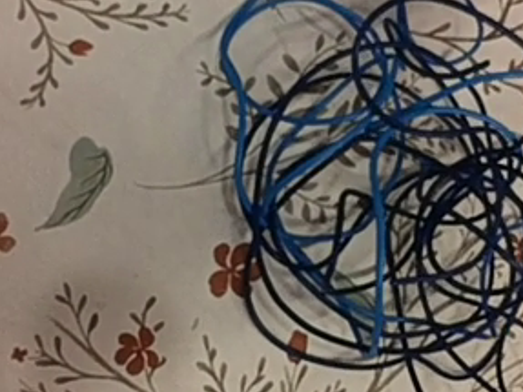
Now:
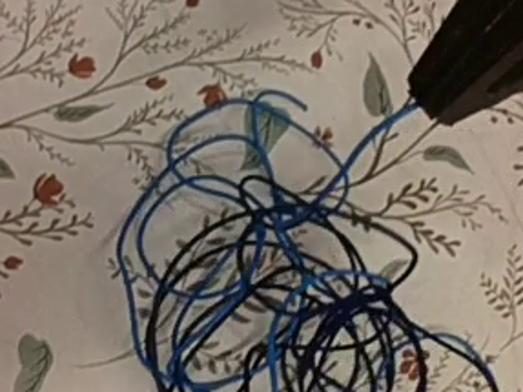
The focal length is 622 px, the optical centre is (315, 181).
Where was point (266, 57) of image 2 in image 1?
out of view
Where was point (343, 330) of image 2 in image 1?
[453, 202]
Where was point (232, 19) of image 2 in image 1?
out of view
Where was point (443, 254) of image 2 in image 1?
out of view
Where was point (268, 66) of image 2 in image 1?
out of view
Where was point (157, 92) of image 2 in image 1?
out of view
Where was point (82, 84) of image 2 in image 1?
out of view
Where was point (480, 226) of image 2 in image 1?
out of view
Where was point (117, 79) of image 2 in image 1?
out of view
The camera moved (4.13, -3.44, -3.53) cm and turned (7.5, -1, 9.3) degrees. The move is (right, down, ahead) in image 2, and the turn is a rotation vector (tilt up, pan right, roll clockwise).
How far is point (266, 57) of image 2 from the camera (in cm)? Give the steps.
Same point in image 1: out of view, so can't triangulate
Depth by eye: about 26.8 cm
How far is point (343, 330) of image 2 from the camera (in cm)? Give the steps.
Same point in image 1: (453, 202)
Lens distortion: small
With the camera's turn undone = (453, 202) rotated by (-7.5, 1, -9.3) degrees = (474, 260)
Parallax in x = 474 - 343 = 131 px
Pixels from centre = 474 - 315 = 159 px
Depth = (focal length * move right - pixels from centre * move ahead) / parallax = (622 * 4.13 - 159 * (-3.53)) / 131 = (2568.86 - (-561.27)) / 131 = 3130.13 / 131 = 23.9 cm
